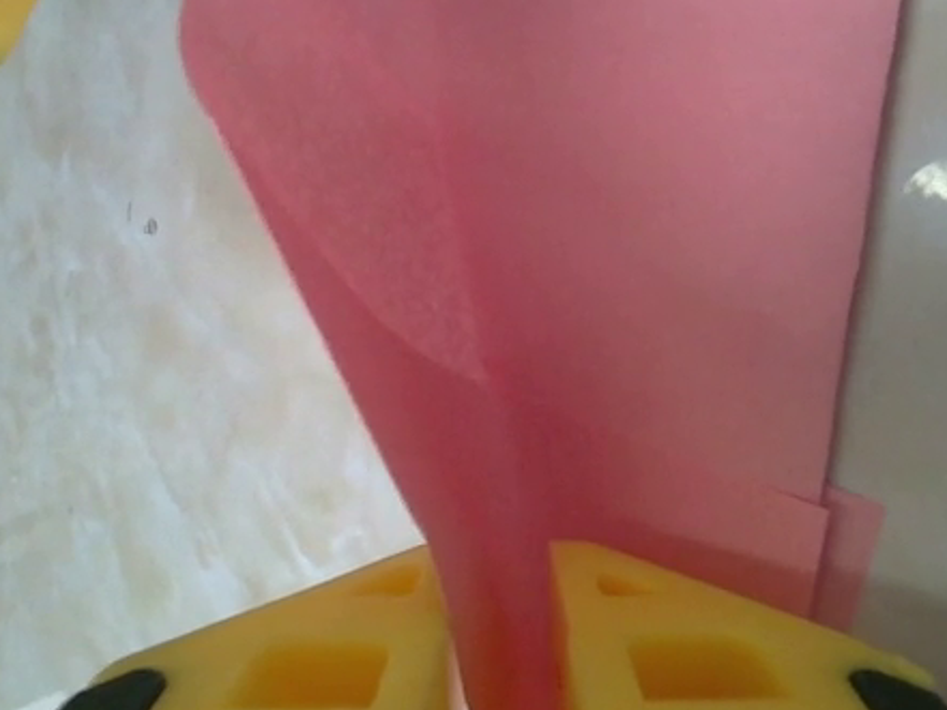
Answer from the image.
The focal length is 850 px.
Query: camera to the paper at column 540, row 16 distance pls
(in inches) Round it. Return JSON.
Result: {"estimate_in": 4}
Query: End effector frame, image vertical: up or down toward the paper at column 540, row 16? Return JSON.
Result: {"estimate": "up"}
